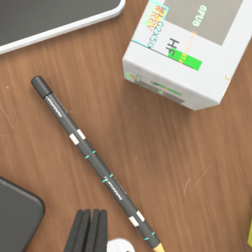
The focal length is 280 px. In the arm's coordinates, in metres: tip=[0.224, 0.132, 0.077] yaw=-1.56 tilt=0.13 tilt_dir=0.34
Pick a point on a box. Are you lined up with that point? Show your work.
Box: pixel (190, 48)
Going straight down, the gripper lands at: (107, 186)
Error right in the picture ≈ 0.043 m
Error up in the picture ≈ 0.076 m
Picture right, in the arm's axes = (cos(yaw), sin(yaw)) = (cos(-1.56), sin(-1.56)) = (0.011, -1.000)
Picture up, in the arm's axes = (-sin(yaw), cos(yaw)) = (1.000, 0.011)
Move = error right × picture right + error up × picture up = 0.043 × (0.011, -1.000) + 0.076 × (1.000, 0.011) = (0.076, -0.042) m
Target = tip + move = (0.224, 0.132) + (0.076, -0.042) = (0.300, 0.090) m
Length of the move = √(0.076² + (-0.042)²) = 0.087 m
Lined up (within 0.02 m)? 0.087 ≥ 0.02, so no
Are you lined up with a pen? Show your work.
Pen: pixel (98, 164)
Going straight down, the gripper lands at: (107, 186)
Error right in the picture ≈ -0.006 m
Error up in the picture ≈ 0.015 m
Picture right, in the arm's axes = (cos(yaw), sin(yaw)) = (cos(-1.56), sin(-1.56)) = (0.011, -1.000)
Picture up, in the arm's axes = (-sin(yaw), cos(yaw)) = (1.000, 0.011)
Move = error right × picture right + error up × picture up = -0.006 × (0.011, -1.000) + 0.015 × (1.000, 0.011) = (0.015, 0.006) m
Target = tip + move = (0.224, 0.132) + (0.015, 0.006) = (0.239, 0.138) m
Length of the move = √(0.015² + 0.006²) = 0.016 m
Lined up (within 0.02 m)? 0.016 < 0.02, so yes
